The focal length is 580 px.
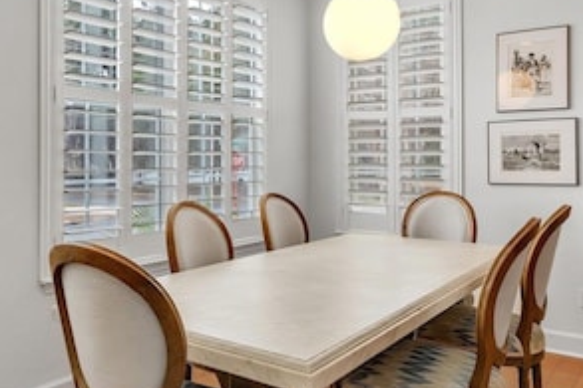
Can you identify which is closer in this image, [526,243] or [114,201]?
[526,243]

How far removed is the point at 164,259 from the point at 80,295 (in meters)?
1.94

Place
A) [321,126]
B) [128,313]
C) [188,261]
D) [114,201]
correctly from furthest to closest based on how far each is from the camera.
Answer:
[321,126] → [114,201] → [188,261] → [128,313]

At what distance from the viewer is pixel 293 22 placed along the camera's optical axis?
4.42 metres

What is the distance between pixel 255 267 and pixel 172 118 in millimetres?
1315

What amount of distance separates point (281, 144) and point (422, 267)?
2148 mm

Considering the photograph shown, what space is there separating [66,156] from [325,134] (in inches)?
90.4

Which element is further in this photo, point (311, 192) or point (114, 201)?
point (311, 192)

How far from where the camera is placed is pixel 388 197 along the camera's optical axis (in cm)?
426

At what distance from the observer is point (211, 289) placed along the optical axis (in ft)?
6.47

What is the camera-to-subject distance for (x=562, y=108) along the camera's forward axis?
365cm

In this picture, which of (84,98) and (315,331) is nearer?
(315,331)

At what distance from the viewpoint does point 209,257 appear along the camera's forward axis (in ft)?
8.52

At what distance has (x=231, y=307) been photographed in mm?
1739

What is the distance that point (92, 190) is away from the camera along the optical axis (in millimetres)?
2832

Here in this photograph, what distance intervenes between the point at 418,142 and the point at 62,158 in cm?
243

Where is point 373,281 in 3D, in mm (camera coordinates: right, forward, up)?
(277, 2109, -305)

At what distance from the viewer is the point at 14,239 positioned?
8.27 feet

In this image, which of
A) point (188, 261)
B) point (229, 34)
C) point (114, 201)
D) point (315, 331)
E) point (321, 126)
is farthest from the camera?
point (321, 126)

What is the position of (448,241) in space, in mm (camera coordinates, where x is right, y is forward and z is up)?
(804, 3152, -243)

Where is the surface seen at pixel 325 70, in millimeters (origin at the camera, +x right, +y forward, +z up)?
(244, 4531, 961)

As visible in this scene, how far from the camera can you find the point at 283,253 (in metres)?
2.71

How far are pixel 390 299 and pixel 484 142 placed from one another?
2.36 m
